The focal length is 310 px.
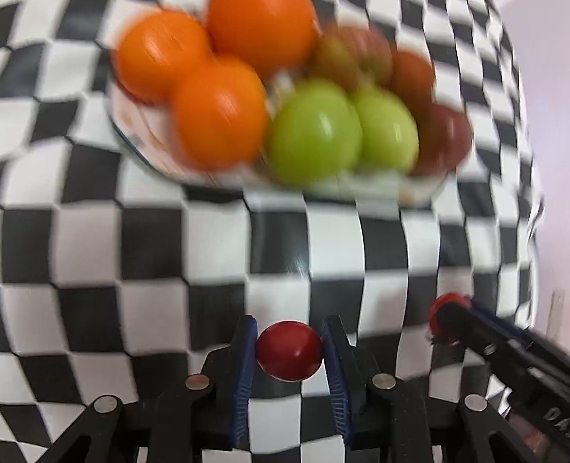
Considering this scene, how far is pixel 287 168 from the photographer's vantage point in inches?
5.93

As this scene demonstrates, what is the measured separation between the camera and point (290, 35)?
146 millimetres

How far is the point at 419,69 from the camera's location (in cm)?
17.7

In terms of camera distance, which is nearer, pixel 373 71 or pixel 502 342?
pixel 502 342

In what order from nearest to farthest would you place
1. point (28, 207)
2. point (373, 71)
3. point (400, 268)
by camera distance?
point (28, 207) < point (373, 71) < point (400, 268)

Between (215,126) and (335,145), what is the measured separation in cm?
5.7

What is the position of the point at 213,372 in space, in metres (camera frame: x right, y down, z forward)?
(-0.021, 0.040, 0.079)

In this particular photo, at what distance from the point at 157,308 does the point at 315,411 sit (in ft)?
0.405

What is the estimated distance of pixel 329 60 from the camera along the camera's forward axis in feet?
0.542

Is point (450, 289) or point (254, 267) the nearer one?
point (254, 267)

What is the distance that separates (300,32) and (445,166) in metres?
0.128

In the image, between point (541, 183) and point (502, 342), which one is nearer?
point (502, 342)

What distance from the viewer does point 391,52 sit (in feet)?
0.573

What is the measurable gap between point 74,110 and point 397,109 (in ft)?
0.657

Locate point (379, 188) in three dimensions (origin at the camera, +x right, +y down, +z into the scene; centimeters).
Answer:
(6.5, -3.0, 20.4)

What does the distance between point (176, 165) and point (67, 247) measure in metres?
0.076

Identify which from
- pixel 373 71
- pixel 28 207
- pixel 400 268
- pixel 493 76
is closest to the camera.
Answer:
pixel 28 207

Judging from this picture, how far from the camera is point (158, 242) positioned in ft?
0.510

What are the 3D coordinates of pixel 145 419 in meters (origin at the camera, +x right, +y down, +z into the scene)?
(-0.034, 0.046, 0.059)

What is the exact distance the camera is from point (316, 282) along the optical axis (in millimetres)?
184

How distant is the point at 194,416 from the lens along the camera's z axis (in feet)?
0.197

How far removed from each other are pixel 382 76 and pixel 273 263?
13.8 centimetres

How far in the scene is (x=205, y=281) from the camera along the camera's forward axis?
16.3 centimetres
